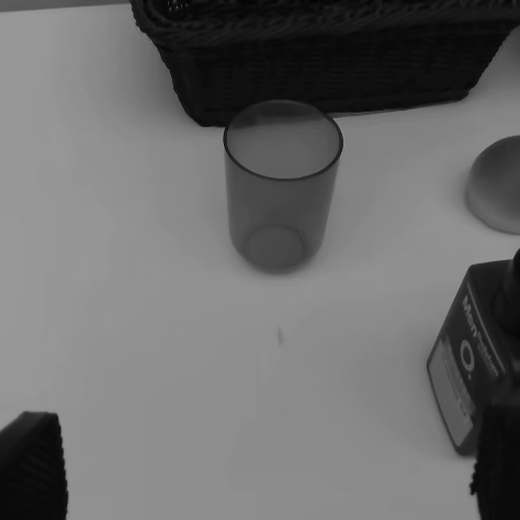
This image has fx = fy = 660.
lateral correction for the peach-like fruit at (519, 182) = right
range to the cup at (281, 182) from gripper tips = 24.1 centimetres
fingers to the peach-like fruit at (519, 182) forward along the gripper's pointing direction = 31.3 centimetres
